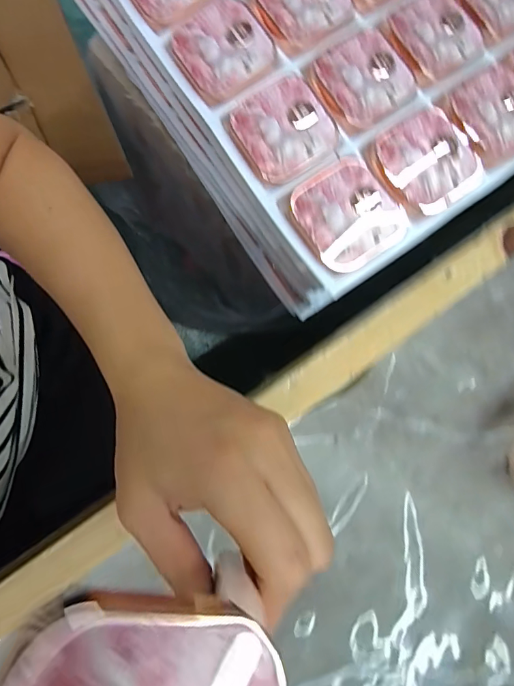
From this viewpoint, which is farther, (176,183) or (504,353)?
(176,183)

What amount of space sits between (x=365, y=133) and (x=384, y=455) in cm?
26.1

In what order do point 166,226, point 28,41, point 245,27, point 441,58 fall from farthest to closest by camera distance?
point 166,226, point 28,41, point 441,58, point 245,27

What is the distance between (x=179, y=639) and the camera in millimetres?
130

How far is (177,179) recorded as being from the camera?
1.844 feet

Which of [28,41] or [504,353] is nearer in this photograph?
[504,353]

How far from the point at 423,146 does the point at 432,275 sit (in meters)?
0.109

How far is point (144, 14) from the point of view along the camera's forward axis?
287 mm

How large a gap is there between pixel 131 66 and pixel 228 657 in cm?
54.2

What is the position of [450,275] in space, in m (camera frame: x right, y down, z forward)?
(0.155, -0.067, 0.362)

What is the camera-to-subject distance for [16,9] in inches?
19.08

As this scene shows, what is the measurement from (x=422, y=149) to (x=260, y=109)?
0.467 feet

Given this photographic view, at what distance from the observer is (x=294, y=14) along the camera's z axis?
299mm

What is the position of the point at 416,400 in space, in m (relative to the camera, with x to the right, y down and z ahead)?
(0.123, 0.032, 0.381)

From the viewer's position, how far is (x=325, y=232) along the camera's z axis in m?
0.328

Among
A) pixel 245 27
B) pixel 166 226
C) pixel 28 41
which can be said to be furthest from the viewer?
pixel 166 226

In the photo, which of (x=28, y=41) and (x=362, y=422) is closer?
(x=362, y=422)

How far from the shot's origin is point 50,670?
0.110m

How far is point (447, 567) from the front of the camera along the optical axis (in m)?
0.387

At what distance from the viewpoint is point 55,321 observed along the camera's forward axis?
15.58 inches

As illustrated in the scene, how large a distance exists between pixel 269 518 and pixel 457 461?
0.257 m

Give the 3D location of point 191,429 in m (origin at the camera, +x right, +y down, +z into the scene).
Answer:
(-0.031, 0.031, 0.191)

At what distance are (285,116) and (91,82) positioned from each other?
1.461 ft
